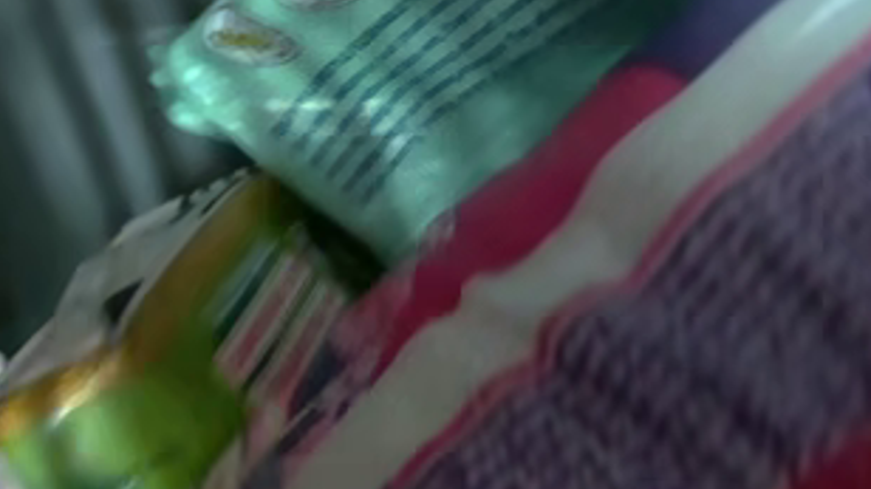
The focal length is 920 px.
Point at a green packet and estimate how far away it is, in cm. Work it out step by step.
Pixel: (173, 343)
Edge pixels: (25, 487), (308, 214)
Span in pixels = √((308 − 25)² + (487 − 214)²) = 393 px
Real span ≈ 5.5 cm
Depth = focal length × real span ÷ span in pixels = 920 × 5.5 ÷ 393 = 12.9 cm
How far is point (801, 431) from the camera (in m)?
0.076
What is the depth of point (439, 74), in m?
0.121
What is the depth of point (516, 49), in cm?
11.7
